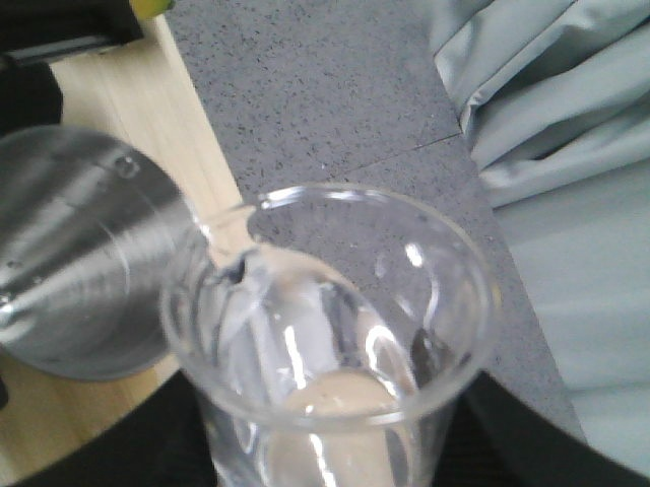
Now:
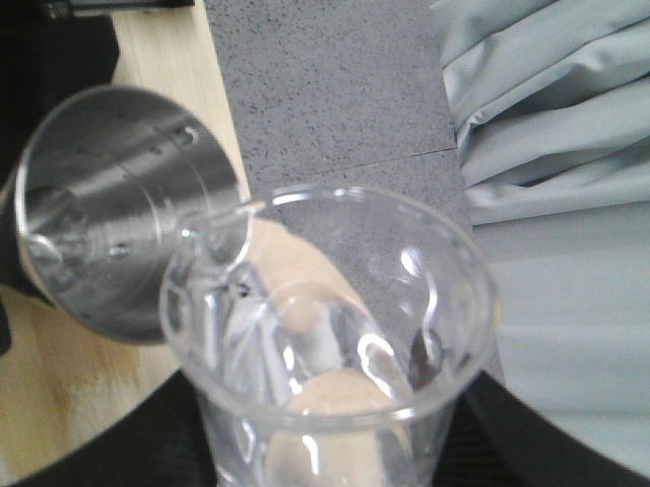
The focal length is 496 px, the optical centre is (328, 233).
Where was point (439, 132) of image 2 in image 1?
[440, 120]
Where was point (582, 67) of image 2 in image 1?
[573, 28]
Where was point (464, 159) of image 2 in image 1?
[472, 143]
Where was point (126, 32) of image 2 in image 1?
[97, 75]
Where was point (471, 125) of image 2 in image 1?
[472, 107]
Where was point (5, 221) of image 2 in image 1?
moved
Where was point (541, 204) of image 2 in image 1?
[558, 174]
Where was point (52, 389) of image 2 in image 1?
[72, 434]
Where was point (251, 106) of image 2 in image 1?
[238, 126]
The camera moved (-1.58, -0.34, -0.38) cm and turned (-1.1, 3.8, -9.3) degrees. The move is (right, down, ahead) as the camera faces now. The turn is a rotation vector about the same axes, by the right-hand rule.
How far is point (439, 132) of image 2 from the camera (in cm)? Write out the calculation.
Same point in image 1: (440, 120)
Lens distortion: small
With the camera's turn undone = (440, 120) rotated by (1.1, -3.8, 9.3) degrees = (424, 128)
Shift in x = 424 - 439 = -15 px
Pixels from centre = 424 - 328 = 96 px
Depth = (focal length * move right - pixels from centre * move ahead) / shift = (496 * (-1.58) - 96 * (-0.38)) / (-15) = (-783.68 - (-36.48)) / (-15) = -747.2 / (-15) = 49.8 cm
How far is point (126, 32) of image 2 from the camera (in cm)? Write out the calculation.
Same point in image 1: (97, 75)
Lens distortion: small
With the camera's turn undone = (97, 75) rotated by (1.1, -3.8, 9.3) degrees = (85, 20)
Shift in x = 85 - 126 = -41 px
Pixels from centre = 85 - 328 = -243 px
Depth = (focal length * move right - pixels from centre * move ahead) / shift = (496 * (-1.58) - (-243) * (-0.38)) / (-41) = (-783.68 - 92.34) / (-41) = -876.02 / (-41) = 21.4 cm
